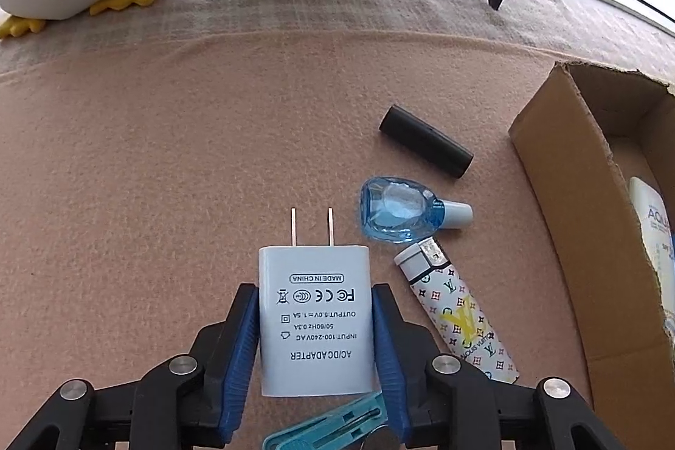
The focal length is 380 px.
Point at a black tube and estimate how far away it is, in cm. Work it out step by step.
Position in the image: (426, 141)
Edges: (384, 115), (468, 168)
Apparent size = √((468 − 384)² + (168 − 115)²) = 99 px
Real size ≈ 5.1 cm
Distance = focal length × real size ÷ apparent size = 380 × 5.1 ÷ 99 = 19.6 cm
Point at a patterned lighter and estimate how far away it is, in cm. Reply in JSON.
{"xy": [456, 317], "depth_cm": 14.6}
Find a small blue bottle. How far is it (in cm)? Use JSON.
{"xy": [396, 216], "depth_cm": 16.2}
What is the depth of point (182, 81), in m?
0.20
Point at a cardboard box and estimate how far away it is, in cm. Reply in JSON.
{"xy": [566, 219], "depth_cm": 16.5}
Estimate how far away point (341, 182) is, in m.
0.18
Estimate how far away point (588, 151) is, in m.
0.14
